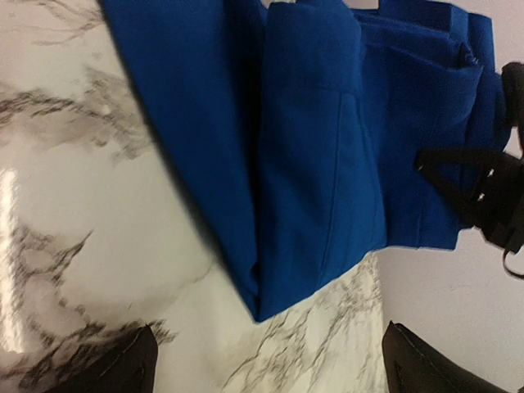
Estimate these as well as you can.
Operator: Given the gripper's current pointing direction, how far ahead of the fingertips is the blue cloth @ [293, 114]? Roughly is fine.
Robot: 69 millimetres forward.
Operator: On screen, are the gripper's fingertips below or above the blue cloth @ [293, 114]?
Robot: The gripper's fingertips appear below the blue cloth @ [293, 114] in the photo.
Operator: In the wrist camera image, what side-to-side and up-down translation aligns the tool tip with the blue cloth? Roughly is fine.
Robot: 11 millimetres right and 72 millimetres up in the gripper's frame.
